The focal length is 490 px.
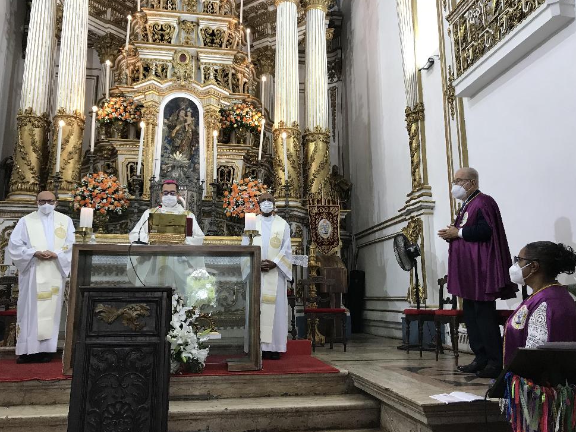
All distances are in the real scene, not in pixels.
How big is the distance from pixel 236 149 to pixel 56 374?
19.8 feet

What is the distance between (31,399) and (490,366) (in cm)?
349

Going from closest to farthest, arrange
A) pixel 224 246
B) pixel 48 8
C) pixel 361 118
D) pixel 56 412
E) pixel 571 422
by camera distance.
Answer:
pixel 571 422, pixel 56 412, pixel 224 246, pixel 48 8, pixel 361 118

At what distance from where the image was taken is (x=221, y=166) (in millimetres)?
9311

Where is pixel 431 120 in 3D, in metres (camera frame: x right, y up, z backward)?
(2.08, 1.38, -7.08)

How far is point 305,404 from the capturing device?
11.7 feet

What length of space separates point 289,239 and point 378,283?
4025 millimetres

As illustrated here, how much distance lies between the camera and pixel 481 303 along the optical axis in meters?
3.86

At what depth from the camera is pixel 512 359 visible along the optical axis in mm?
2253

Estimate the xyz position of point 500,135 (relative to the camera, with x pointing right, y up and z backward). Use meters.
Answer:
(2.35, 0.89, -5.39)

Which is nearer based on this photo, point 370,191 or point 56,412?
point 56,412

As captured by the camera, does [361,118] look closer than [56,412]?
No

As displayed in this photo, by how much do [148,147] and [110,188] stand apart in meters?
1.36

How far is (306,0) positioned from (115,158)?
496 cm

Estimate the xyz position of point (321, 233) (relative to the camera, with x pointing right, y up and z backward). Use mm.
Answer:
(571, -306, -8372)

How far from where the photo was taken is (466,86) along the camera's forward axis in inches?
225

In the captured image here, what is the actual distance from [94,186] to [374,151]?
5.11 meters

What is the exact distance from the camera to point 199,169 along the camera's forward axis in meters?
8.75

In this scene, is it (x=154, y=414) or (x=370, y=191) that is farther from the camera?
(x=370, y=191)

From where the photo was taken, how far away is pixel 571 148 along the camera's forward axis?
426cm

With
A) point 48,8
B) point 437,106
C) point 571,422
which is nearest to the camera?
point 571,422

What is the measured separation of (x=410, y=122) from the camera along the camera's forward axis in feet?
24.7

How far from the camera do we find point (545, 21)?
14.2 ft
